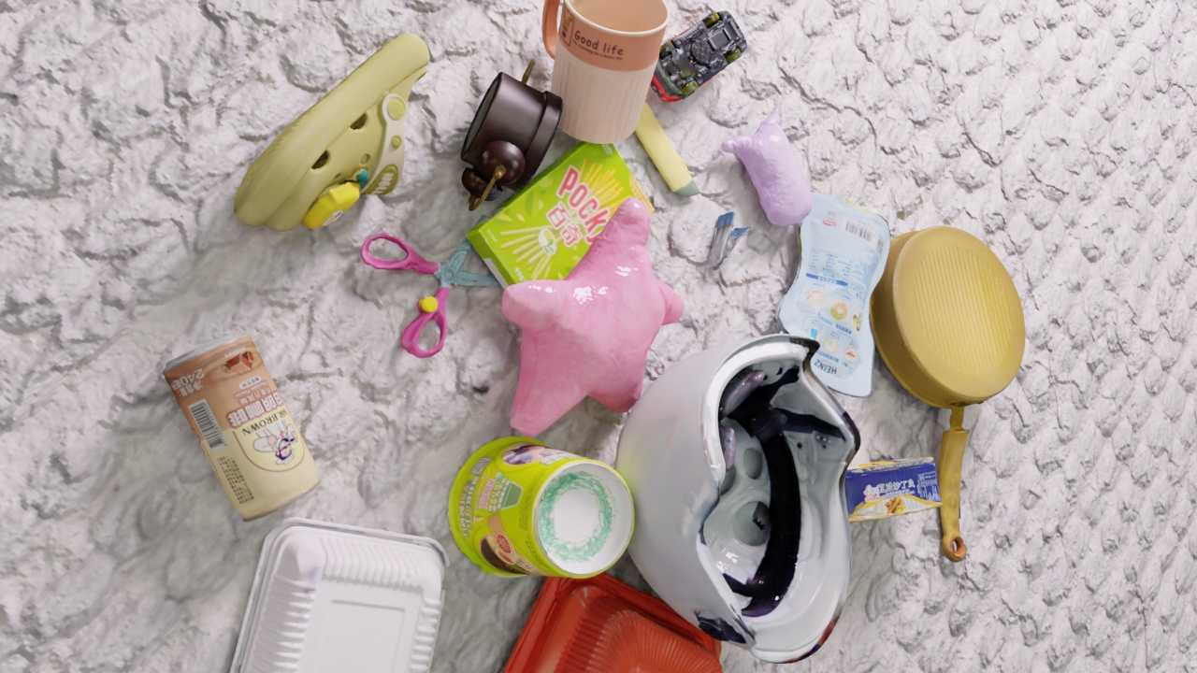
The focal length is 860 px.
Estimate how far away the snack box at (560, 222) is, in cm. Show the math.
Endpoints: (491, 273), (628, 168)
Actual span: about 14.4 cm
Span in pixels = sqrt((628 - 491)^2 + (273 - 168)^2) = 173 px
Depth = focal length * actual span / span in pixels = 860 * 14.4 / 173 = 71.6 cm
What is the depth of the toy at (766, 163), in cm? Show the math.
Endpoints: (748, 135), (801, 223)
Actual span: about 9.9 cm
Span in pixels = sqrt((801 - 748)^2 + (223 - 135)^2) = 103 px
Depth = focal length * actual span / span in pixels = 860 * 9.9 / 103 = 82.7 cm
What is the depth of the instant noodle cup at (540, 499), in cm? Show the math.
Endpoints: (447, 507), (633, 507)
Actual span: about 13.7 cm
Span in pixels = 633 - 447 = 186 px
Depth = focal length * actual span / span in pixels = 860 * 13.7 / 186 = 63.3 cm
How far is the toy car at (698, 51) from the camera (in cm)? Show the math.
Endpoints: (651, 87), (737, 24)
Actual span: about 9.8 cm
Span in pixels = sqrt((737 - 651)^2 + (87 - 24)^2) = 107 px
Depth = focal length * actual span / span in pixels = 860 * 9.8 / 107 = 78.8 cm
